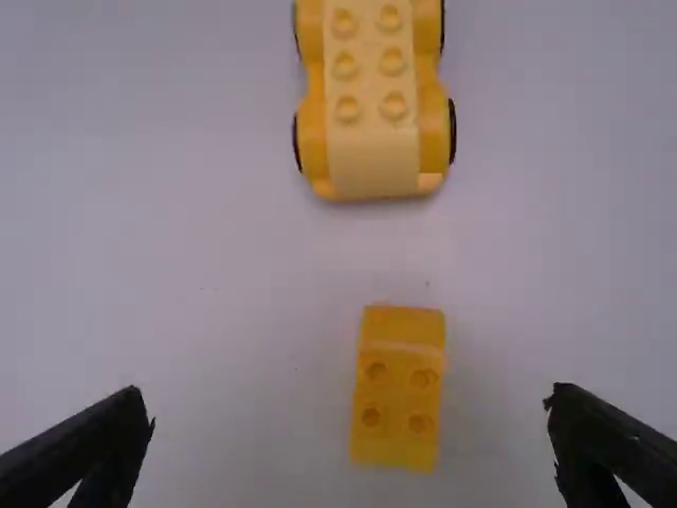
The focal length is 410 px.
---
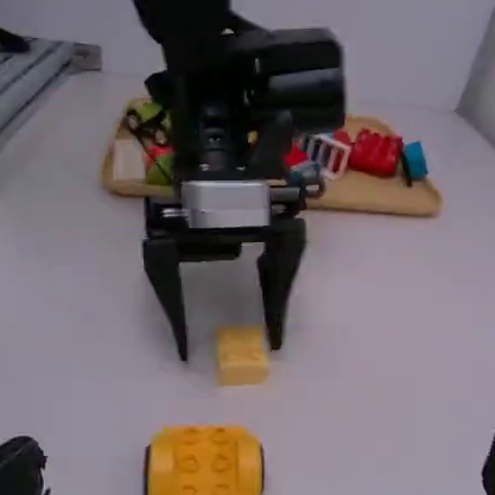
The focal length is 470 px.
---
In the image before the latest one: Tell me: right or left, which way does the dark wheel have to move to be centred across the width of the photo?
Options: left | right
left

